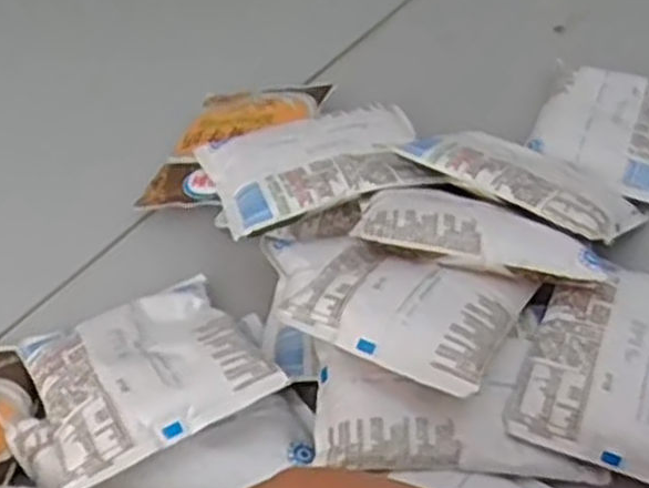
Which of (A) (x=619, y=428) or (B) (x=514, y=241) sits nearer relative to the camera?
(A) (x=619, y=428)

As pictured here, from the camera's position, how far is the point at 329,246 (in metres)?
0.462

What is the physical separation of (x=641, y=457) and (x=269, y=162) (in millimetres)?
248

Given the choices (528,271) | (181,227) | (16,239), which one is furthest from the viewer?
(16,239)

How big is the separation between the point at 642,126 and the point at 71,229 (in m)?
0.643

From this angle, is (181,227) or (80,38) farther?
(80,38)

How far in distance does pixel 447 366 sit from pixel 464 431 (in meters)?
0.033

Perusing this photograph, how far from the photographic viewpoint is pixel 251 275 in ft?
1.649

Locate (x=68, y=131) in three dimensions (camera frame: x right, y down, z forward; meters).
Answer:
(-0.276, -0.123, 0.972)

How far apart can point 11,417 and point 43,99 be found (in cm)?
58.5

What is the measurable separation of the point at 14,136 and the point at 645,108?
64.8 cm

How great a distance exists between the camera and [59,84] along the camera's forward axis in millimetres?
965

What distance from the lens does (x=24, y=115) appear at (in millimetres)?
936

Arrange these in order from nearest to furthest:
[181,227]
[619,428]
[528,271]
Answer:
[619,428]
[528,271]
[181,227]

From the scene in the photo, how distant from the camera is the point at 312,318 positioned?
39.7 centimetres

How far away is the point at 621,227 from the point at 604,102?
12.2cm

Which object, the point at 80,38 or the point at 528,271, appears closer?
the point at 528,271

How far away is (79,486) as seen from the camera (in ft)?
1.215

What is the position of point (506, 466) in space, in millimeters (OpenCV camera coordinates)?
(80, 97, 385)

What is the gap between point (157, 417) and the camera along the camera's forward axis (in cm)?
38.6

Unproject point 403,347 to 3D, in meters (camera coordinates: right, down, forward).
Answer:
(0.035, 0.045, 0.384)

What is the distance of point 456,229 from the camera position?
0.429 meters

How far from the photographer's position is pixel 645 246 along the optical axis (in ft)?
1.662
